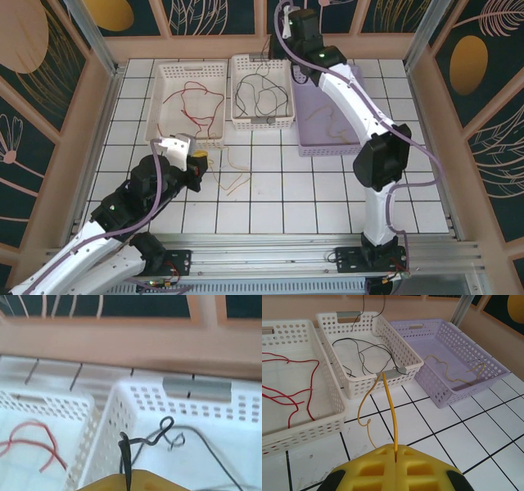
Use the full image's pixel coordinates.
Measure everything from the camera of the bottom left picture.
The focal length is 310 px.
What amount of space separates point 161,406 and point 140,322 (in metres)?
0.117

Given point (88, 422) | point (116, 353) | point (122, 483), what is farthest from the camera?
point (116, 353)

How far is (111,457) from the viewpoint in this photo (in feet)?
1.304

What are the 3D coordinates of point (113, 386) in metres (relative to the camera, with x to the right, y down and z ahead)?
(-0.022, -0.008, 0.395)

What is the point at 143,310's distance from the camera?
38.7 cm

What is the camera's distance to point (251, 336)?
37.3cm

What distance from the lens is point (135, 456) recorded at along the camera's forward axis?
0.421 m

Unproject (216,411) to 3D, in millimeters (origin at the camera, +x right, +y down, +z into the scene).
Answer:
(107, 23, 389)

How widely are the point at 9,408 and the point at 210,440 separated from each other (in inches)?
12.81

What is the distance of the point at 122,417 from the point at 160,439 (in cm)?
6.1

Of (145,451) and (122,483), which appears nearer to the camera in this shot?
(122,483)

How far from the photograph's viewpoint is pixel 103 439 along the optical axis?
37.5 cm

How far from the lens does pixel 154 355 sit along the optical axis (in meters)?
0.464

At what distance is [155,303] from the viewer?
1.216ft

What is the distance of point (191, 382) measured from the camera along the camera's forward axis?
1.191 ft

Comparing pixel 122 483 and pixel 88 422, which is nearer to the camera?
pixel 122 483

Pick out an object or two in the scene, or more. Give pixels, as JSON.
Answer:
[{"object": "black cable", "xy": [124, 455]}]

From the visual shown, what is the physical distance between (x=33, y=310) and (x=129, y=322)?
0.153 m
